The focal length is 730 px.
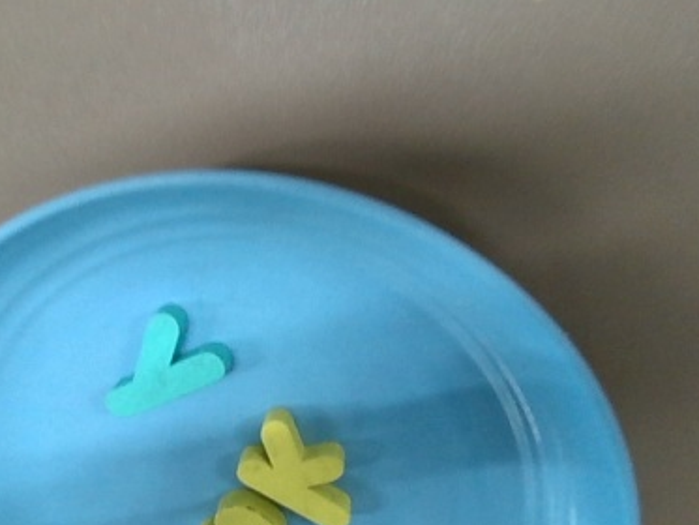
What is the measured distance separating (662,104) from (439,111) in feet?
0.160

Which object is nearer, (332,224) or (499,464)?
(332,224)

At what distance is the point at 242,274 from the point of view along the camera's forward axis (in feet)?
0.580

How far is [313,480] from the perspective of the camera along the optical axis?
0.188 meters

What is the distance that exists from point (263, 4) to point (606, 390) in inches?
5.01

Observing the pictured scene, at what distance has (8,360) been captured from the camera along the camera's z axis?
0.594 ft

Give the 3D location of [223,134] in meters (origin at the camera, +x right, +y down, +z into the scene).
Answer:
(-0.031, -0.031, 0.175)

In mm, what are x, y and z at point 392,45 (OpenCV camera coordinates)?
(9, -49, 169)

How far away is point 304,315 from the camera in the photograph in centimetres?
18.0

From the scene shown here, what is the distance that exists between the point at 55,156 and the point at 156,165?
0.026 m

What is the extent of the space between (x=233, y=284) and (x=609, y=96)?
0.096 m

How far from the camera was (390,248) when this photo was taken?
0.166 meters

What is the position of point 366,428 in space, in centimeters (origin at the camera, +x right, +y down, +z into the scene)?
(0.4, 4.3, 18.9)

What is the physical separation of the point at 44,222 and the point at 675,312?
0.498ft

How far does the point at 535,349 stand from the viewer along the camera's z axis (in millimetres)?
166

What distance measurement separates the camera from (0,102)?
0.569 ft

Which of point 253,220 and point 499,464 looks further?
point 499,464

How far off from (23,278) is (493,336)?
11.4 centimetres

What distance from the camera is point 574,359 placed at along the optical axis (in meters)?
0.161

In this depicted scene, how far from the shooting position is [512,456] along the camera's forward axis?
0.612 ft
